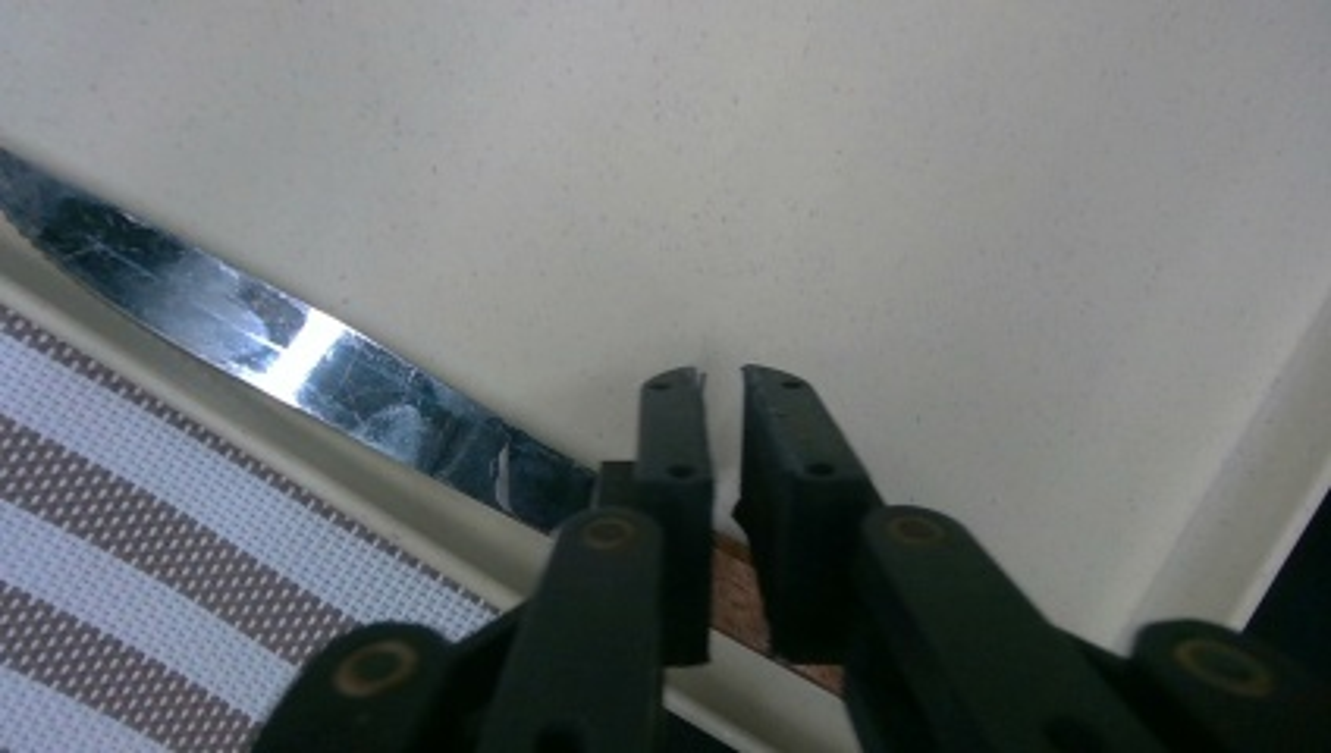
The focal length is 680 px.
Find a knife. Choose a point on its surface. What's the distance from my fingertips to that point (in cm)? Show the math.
Where the fingertips would meet: pixel (723, 422), depth ≈ 11.4 cm
Knife: pixel (243, 324), depth ≈ 12.1 cm
Ahead = object depth − fingertip depth = 12.1 − 11.4 = 0.7 cm
Right of the fingertips ≈ -8.5 cm
Down from the fingertips ≈ -1.7 cm
Straight-line distance = √(ahead² + right² + down²) = √(0.7² + (-8.5)² + (-1.7)²) = 8.7 cm
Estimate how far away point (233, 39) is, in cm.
12.0
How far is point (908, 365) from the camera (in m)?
0.137
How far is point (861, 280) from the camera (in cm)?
13.6
